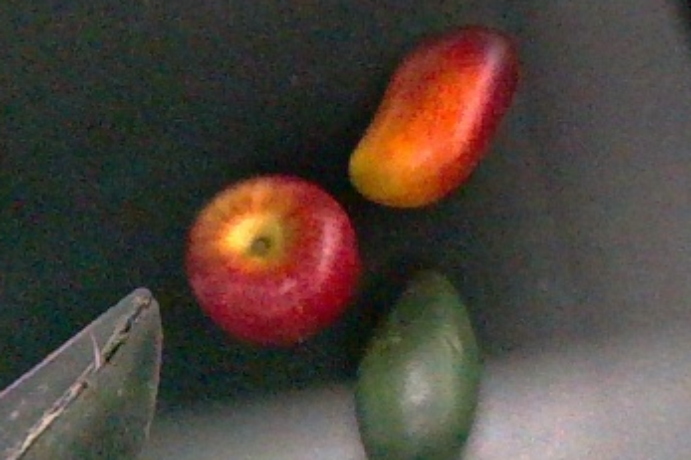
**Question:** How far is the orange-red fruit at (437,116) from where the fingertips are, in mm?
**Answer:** 307 millimetres

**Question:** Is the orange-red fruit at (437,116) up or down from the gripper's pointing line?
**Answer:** down

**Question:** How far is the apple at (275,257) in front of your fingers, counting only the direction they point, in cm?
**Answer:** 20.7 centimetres

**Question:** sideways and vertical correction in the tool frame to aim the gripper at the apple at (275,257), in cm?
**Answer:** left: 7.4 centimetres and down: 15.1 centimetres

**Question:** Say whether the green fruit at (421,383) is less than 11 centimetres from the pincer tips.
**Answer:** no

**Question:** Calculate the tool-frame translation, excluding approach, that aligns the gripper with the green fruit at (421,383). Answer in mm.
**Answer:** left: 8 millimetres and down: 190 millimetres

